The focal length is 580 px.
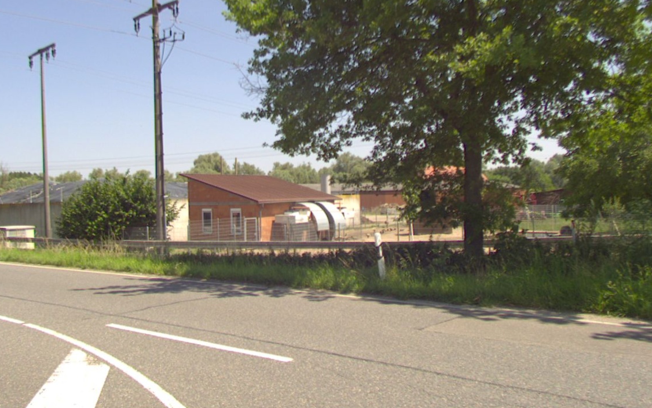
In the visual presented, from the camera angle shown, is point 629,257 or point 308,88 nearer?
point 629,257

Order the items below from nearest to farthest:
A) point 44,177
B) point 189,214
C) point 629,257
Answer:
point 629,257 < point 44,177 < point 189,214

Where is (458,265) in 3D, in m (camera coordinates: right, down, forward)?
(2.64, 1.20, 12.16)

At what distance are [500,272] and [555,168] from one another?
104ft

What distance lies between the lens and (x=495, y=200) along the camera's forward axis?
1561 centimetres

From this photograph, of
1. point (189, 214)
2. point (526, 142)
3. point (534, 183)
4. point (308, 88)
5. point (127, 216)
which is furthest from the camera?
point (189, 214)

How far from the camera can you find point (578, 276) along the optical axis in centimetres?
925

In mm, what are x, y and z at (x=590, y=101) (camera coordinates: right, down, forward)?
(7233, -2761, 17066)

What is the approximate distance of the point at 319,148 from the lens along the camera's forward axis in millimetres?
18674

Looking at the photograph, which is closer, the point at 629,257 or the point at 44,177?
the point at 629,257

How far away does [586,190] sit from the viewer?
3646 centimetres

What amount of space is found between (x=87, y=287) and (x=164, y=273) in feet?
7.54

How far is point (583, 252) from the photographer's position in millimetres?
13296

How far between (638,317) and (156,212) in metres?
24.4

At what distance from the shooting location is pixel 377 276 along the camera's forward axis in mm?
10859

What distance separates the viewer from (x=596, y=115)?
1728cm

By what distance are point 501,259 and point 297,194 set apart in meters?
33.1

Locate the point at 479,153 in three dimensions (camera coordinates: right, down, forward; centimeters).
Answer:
(392, -129, 1568)

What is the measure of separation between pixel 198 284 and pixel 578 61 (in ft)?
29.8

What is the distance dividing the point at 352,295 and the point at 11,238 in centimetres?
3545

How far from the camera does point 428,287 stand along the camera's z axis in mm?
9824

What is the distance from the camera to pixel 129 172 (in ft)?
102

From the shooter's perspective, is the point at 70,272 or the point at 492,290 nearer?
the point at 492,290
